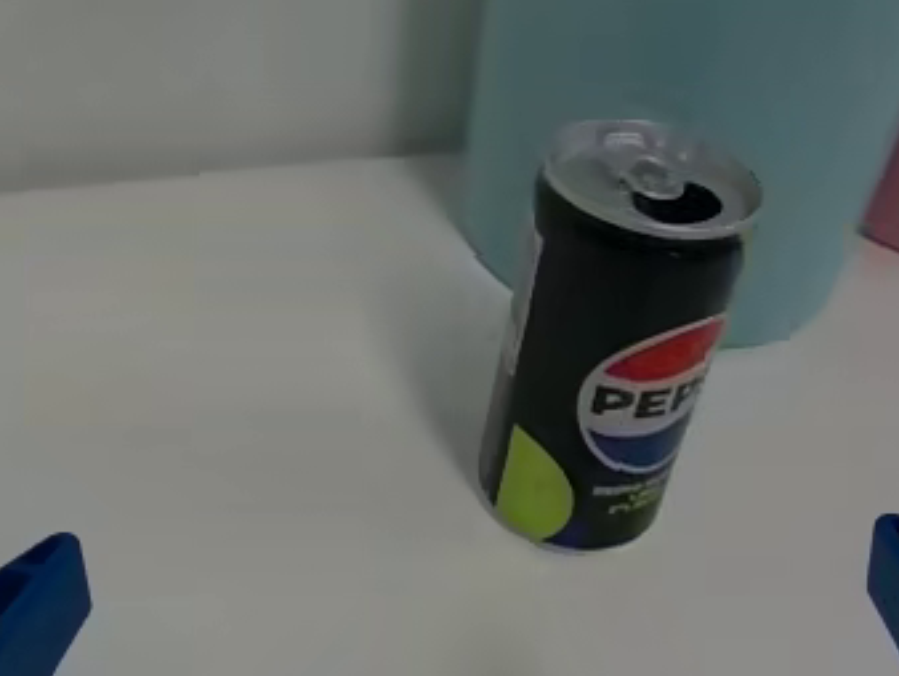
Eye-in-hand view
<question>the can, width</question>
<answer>1.9 inches.</answer>
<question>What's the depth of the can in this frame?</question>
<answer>9.1 inches.</answer>
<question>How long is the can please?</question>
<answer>4.3 inches.</answer>
